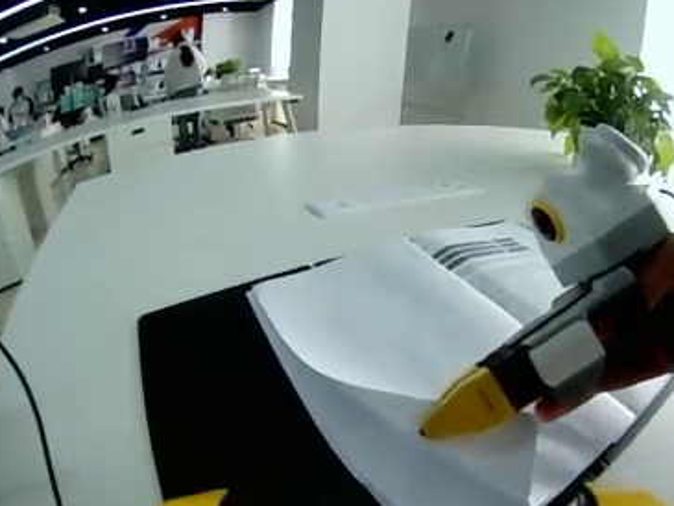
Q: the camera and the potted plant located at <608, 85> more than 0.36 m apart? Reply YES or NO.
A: YES
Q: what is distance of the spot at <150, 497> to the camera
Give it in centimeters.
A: 18.3
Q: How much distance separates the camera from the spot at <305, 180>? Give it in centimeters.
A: 67.6
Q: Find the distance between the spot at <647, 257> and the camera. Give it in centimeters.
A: 14.9
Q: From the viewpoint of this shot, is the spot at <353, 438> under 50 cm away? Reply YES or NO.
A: YES
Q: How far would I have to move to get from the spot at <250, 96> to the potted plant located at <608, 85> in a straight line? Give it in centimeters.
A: 224.5
